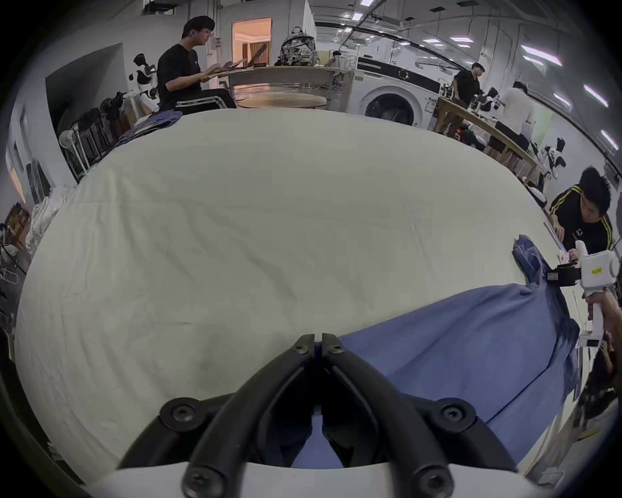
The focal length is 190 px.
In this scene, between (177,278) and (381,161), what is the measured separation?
41.7 cm

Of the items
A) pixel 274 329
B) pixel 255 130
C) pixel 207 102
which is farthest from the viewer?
pixel 207 102

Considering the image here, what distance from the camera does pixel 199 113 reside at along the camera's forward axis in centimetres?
57.5

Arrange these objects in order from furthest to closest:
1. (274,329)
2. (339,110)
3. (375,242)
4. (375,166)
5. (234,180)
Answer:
1. (339,110)
2. (375,166)
3. (234,180)
4. (375,242)
5. (274,329)

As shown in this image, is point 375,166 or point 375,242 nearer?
point 375,242

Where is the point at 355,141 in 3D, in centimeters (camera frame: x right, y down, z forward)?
(11.0, -27.0, 42.0)

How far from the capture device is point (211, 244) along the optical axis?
0.206 m

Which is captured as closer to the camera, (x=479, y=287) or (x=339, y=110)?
(x=479, y=287)

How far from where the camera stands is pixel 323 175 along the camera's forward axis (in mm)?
306

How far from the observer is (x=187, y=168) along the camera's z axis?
30.0cm

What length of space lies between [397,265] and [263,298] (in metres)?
0.157

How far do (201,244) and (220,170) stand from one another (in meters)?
0.166

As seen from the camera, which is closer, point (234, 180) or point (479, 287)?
point (479, 287)

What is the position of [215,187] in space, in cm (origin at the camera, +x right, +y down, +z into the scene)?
(-15.1, -9.8, 26.8)

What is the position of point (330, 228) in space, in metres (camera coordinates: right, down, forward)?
(0.025, -0.026, 0.237)

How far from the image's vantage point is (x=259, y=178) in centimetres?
28.8

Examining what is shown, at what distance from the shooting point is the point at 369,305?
0.183m

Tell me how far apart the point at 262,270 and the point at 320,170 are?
21.3cm

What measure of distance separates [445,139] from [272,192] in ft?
2.819

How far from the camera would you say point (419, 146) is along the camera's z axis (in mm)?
477

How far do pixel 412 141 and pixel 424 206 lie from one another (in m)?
0.375

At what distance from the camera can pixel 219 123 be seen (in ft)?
1.526

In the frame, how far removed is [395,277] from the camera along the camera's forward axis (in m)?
0.203
